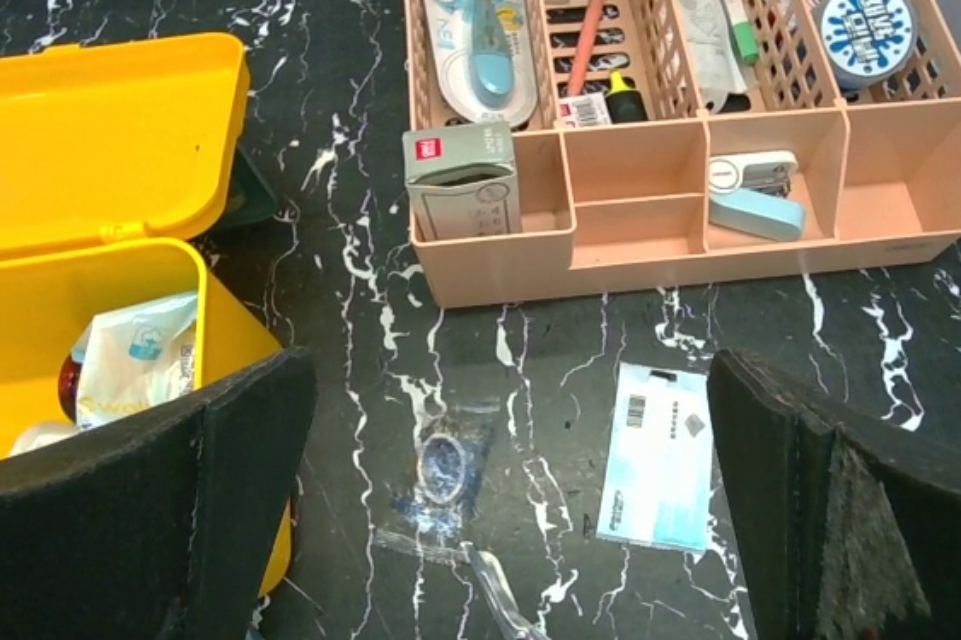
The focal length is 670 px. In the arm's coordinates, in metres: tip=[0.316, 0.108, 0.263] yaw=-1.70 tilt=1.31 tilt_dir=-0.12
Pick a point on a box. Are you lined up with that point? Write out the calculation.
Box: at (461, 168)
Where the gripper would land if it went straight down: (539, 499)
Offset right in the picture ≈ -0.033 m
Offset up in the picture ≈ 0.139 m
Picture right, in the arm's axes = (cos(yaw), sin(yaw)) = (cos(-1.70), sin(-1.70)) = (-0.129, -0.992)
Picture up, in the arm's axes = (-sin(yaw), cos(yaw)) = (0.992, -0.129)
Move = offset right × picture right + offset up × picture up = -0.033 × (-0.129, -0.992) + 0.139 × (0.992, -0.129) = (0.142, 0.015) m
Goal = tip + move = (0.316, 0.108) + (0.142, 0.015) = (0.458, 0.123) m
Length of the move = √(0.142² + 0.015²) = 0.143 m
Lined up (within 0.02 m)? 0.143 ≥ 0.02, so no
